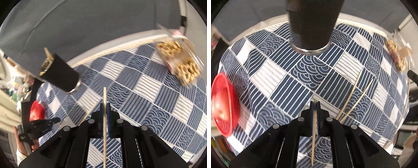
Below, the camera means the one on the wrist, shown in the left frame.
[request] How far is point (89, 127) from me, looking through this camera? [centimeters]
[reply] Roughly 7.2 centimeters.
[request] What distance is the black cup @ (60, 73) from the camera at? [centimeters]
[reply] Roughly 25.0 centimeters.
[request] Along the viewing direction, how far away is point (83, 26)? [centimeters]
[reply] Roughly 27.7 centimeters.
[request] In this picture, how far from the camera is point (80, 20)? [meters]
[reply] Roughly 0.245 meters.
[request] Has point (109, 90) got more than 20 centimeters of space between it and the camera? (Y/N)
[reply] Y.
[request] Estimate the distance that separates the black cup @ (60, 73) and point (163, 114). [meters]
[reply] Roughly 0.351 meters.
